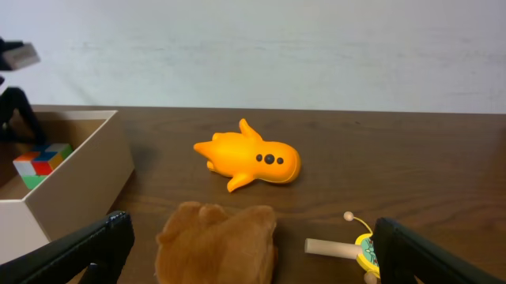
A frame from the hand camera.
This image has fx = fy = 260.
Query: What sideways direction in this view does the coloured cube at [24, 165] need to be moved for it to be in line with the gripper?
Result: right
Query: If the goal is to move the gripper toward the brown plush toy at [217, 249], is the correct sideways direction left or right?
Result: left
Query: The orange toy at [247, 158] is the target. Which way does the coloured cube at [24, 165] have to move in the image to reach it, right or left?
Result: right
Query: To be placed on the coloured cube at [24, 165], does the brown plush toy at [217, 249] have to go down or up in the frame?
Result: up
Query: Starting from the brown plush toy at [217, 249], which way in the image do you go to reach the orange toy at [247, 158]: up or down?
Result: up
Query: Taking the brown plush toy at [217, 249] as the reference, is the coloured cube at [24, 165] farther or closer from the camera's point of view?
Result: farther
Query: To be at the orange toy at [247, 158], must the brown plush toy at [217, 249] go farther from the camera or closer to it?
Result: farther
